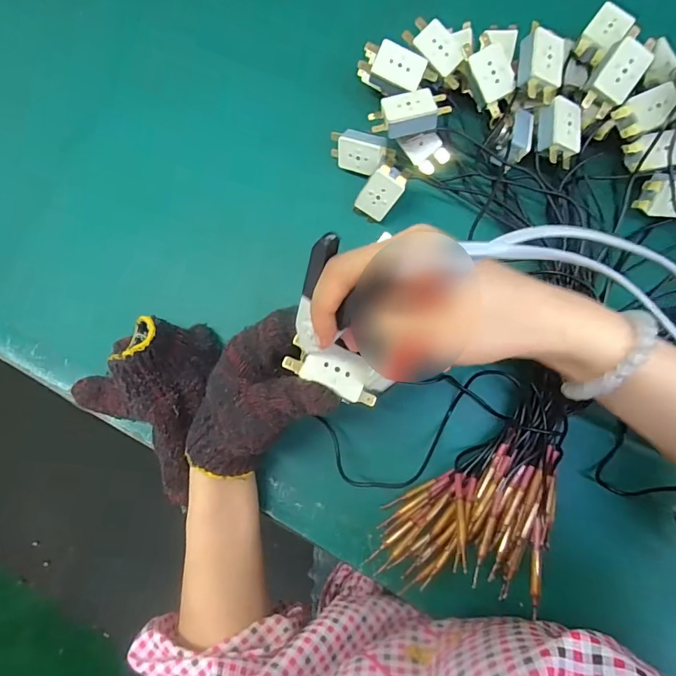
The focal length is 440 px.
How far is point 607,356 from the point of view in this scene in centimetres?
21.3

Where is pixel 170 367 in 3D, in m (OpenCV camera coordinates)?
(-0.128, 0.023, 0.338)

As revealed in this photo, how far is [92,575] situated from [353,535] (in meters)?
1.12

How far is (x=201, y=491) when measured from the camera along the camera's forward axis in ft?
1.03

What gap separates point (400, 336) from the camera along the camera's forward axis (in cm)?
21.9

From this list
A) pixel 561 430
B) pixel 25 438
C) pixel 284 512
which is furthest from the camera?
pixel 25 438

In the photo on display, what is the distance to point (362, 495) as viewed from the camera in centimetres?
35.5

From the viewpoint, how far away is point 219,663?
0.920 feet

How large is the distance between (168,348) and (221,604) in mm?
191

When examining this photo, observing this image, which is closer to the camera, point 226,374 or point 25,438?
point 226,374

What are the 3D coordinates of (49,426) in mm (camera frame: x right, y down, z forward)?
(-709, 217, 1084)

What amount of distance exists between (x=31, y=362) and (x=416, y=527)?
1.174 feet

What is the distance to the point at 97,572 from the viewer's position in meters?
1.15

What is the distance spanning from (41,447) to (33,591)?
1.234 ft

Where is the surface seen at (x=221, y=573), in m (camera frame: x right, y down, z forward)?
(-0.084, 0.170, 0.319)

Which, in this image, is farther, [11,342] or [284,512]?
[11,342]

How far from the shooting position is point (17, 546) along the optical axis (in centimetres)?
110.2

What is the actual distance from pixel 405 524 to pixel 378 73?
0.35 metres

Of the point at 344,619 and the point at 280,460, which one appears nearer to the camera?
the point at 344,619

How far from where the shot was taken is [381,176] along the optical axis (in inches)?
13.57

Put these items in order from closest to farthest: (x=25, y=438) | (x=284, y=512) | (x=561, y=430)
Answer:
(x=561, y=430), (x=284, y=512), (x=25, y=438)

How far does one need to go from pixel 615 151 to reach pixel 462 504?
29.6 centimetres

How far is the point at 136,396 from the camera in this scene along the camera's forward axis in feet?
1.06
